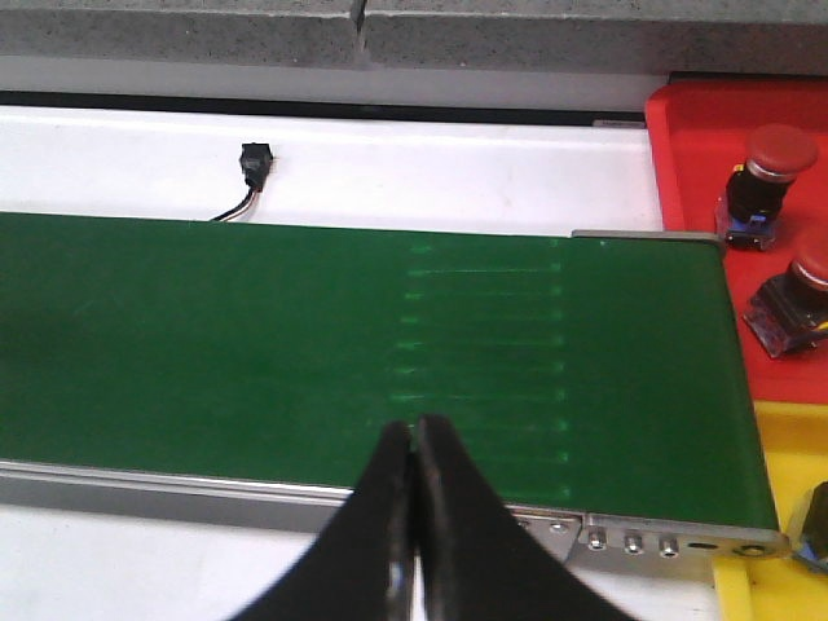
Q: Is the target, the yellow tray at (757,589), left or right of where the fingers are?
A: right
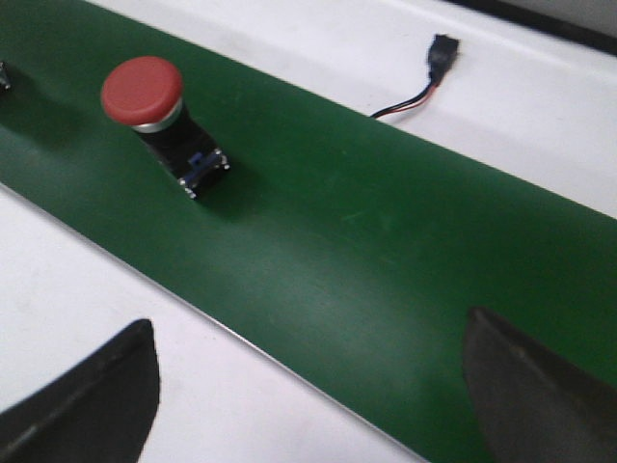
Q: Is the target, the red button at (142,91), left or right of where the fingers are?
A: left
